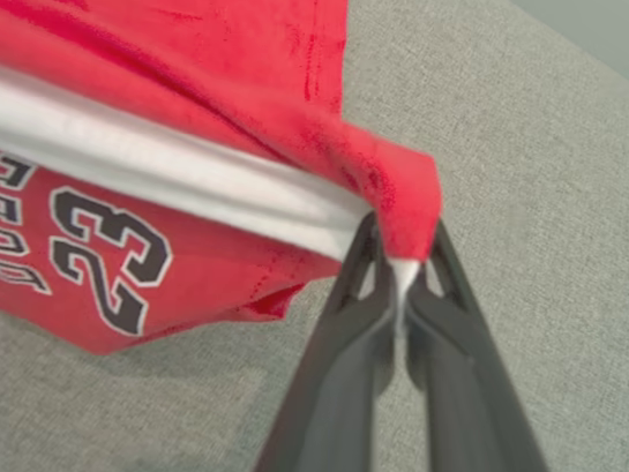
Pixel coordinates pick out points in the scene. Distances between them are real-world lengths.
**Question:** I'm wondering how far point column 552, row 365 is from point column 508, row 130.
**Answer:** Somewhere around 12.4 cm.

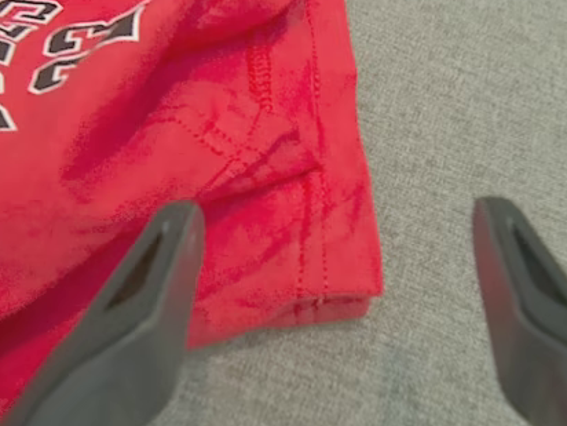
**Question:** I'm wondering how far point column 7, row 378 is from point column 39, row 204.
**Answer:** Somewhere around 3.6 cm.

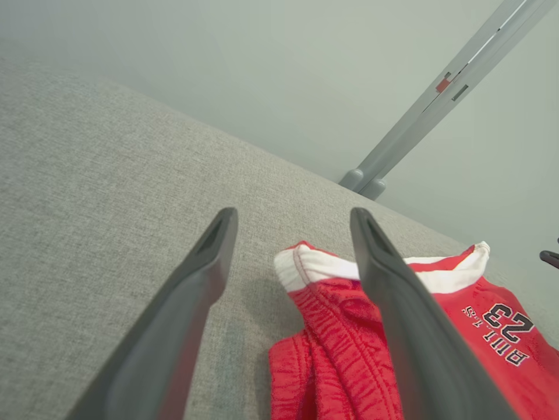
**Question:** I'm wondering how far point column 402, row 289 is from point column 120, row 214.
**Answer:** Somewhere around 15.9 cm.

